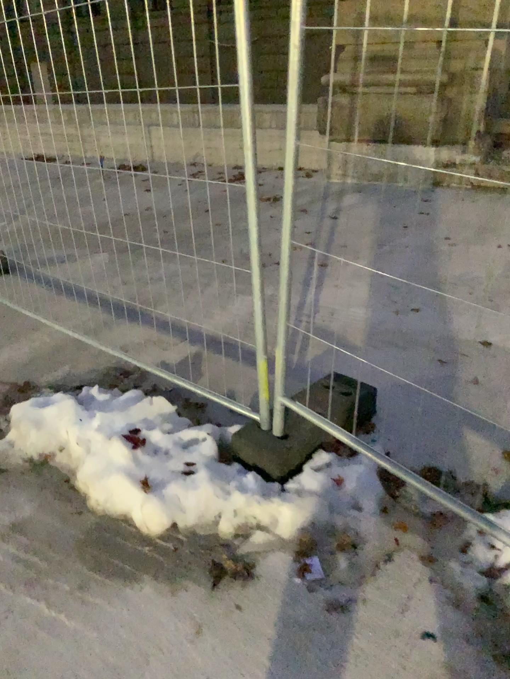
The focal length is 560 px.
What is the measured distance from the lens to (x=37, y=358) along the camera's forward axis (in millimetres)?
3125

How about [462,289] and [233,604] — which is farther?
[462,289]

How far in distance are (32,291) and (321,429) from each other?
2.11 meters

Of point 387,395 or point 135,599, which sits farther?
point 387,395

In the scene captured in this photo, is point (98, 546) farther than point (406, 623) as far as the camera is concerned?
Yes

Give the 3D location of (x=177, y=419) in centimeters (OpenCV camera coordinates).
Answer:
(-32, 37, 236)

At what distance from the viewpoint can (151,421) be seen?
2285 mm

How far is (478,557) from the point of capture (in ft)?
5.62

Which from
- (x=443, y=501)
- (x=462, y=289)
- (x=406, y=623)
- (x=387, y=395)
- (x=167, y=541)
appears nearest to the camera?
(x=406, y=623)

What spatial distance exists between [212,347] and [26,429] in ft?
3.48

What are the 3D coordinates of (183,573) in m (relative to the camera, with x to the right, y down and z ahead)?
(-0.22, 0.74, 1.73)

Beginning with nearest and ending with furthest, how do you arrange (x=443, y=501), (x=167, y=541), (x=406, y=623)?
1. (x=406, y=623)
2. (x=443, y=501)
3. (x=167, y=541)

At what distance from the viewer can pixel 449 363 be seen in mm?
2863

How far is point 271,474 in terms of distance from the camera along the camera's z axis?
81.2 inches

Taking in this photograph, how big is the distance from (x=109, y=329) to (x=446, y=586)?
2001 millimetres

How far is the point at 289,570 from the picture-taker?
1718 millimetres

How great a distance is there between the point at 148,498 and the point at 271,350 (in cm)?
67

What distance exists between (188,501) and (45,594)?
1.68 ft

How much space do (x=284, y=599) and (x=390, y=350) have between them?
5.52 ft

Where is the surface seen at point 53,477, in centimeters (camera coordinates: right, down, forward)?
(-78, 57, 219)

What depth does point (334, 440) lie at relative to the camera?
2.22 meters

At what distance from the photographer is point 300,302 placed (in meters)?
3.71

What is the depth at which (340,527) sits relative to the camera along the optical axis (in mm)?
1847
